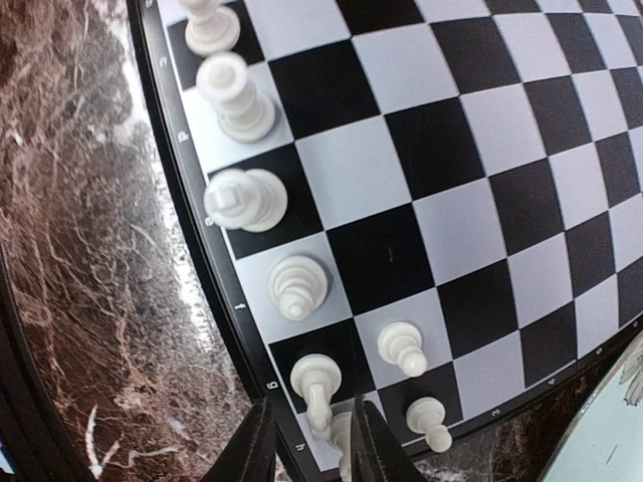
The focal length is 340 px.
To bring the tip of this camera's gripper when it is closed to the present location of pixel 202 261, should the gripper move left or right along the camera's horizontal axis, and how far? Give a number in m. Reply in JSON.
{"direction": "left", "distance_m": 0.039}

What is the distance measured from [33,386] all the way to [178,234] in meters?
0.129

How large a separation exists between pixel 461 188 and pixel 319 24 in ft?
0.256

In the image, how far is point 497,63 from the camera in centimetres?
11.0

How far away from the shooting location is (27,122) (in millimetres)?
123

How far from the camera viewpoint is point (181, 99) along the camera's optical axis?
10.9 cm

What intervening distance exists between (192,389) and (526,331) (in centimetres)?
14.5

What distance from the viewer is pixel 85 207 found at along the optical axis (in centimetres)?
12.8

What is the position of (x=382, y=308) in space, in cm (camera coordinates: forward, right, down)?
(11.7, 2.4, 2.3)

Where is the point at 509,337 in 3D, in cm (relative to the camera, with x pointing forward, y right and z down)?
(12.0, 8.0, 3.9)

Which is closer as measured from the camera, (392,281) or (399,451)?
(399,451)

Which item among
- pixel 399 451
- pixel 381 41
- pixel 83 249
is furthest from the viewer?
pixel 83 249

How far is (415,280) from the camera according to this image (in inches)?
4.58

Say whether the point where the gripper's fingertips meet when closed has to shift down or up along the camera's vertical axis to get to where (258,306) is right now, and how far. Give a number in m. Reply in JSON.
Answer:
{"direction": "up", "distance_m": 0.030}

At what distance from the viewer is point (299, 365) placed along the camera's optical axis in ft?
0.375

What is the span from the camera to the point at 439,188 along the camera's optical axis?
11.4 cm

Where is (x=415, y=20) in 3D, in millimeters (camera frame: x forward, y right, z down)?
(108, 39, -84)

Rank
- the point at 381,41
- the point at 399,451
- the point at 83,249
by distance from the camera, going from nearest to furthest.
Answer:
the point at 399,451 < the point at 381,41 < the point at 83,249

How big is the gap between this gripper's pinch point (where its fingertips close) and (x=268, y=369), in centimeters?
3.0

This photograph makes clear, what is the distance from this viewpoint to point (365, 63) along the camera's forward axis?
10.9 centimetres

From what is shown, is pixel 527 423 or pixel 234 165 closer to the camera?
pixel 234 165

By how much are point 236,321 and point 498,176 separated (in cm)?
10.9

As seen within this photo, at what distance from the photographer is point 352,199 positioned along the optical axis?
11.3 centimetres

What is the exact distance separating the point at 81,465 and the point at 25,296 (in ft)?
0.337

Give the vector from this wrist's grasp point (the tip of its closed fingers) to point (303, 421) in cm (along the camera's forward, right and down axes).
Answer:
(2.7, -0.4, 1.7)

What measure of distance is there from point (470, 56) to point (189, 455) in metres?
0.215

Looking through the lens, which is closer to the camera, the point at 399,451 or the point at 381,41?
the point at 399,451
